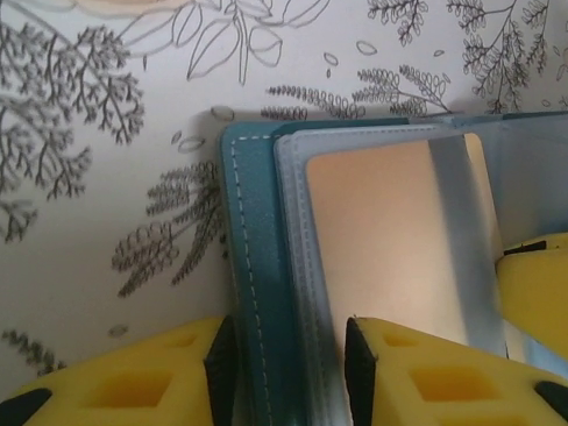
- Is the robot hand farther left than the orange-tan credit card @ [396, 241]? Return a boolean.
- true
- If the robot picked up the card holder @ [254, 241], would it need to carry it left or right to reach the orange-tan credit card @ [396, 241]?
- right
